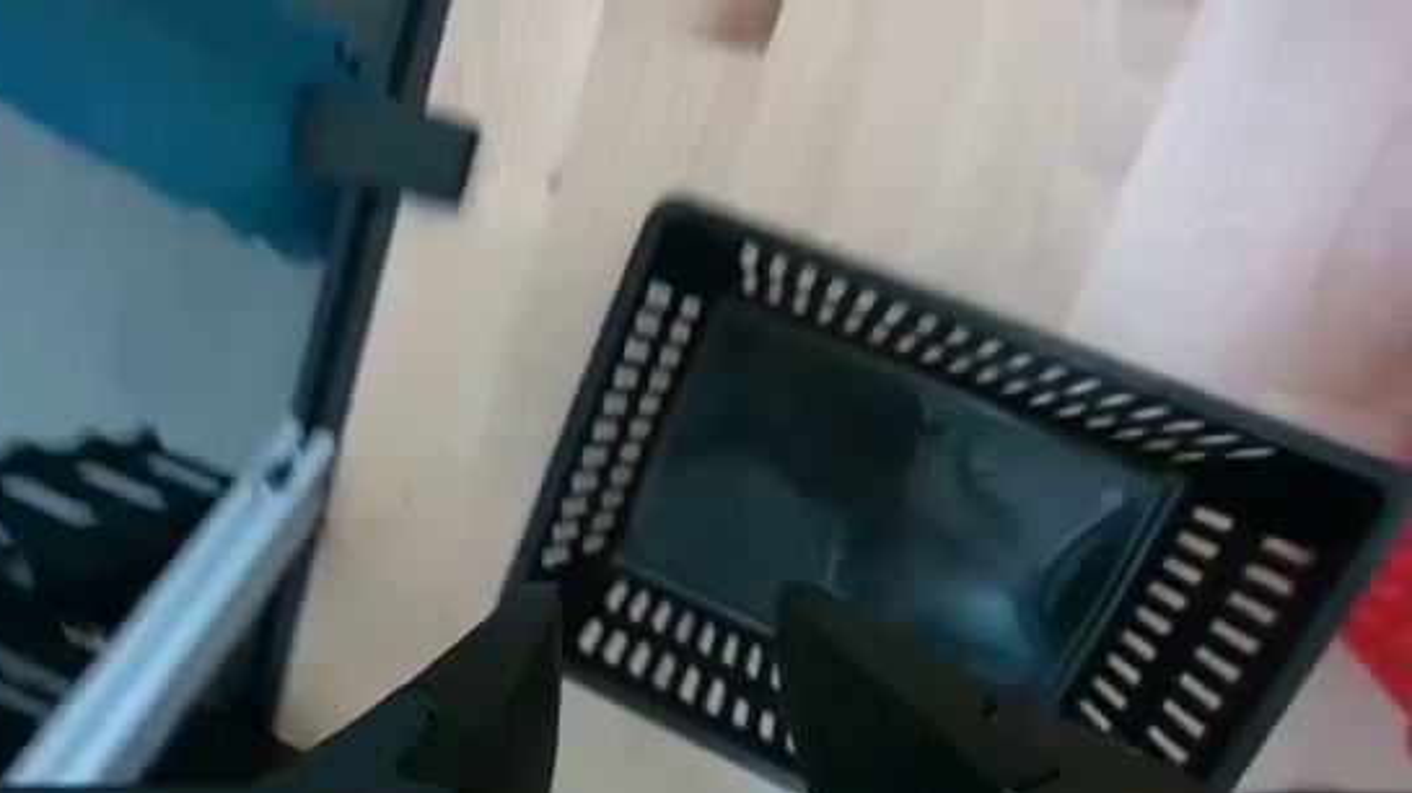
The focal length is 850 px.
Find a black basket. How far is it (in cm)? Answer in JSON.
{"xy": [838, 431], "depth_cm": 22.7}
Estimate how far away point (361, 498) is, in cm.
26.8
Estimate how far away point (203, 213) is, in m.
0.273
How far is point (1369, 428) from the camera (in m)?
0.196
